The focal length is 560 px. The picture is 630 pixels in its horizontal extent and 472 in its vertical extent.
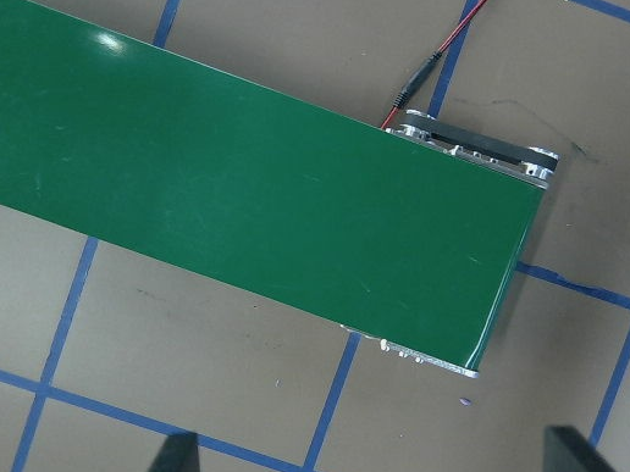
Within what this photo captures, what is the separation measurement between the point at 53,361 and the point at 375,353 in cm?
28.6

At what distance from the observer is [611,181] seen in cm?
49.6

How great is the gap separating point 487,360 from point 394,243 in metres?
0.166

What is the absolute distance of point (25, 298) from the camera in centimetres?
50.1

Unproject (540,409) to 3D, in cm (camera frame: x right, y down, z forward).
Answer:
(20.6, 15.8, 51.2)

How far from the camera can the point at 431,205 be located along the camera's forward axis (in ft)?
1.388

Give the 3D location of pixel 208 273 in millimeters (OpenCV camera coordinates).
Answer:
(-80, 28, 423)

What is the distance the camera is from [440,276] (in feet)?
1.400

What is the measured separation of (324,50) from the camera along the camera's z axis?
19.11 inches

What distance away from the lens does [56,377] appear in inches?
19.95

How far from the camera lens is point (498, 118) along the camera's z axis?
1.609 feet

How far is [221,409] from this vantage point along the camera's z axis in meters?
0.510

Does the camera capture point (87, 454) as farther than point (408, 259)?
Yes

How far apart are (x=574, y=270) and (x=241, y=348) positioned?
307mm

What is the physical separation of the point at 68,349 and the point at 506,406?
396 mm

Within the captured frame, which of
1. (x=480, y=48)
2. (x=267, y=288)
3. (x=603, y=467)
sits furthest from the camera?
(x=480, y=48)

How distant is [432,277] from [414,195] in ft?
0.209

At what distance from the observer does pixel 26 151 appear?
0.419 meters

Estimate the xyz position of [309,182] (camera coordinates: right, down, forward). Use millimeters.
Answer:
(-4, -40, 422)

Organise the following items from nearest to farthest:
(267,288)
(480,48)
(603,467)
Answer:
(603,467), (267,288), (480,48)

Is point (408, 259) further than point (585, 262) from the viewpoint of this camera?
No

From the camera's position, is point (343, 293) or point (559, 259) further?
point (559, 259)

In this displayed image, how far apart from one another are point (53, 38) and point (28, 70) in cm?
2.9
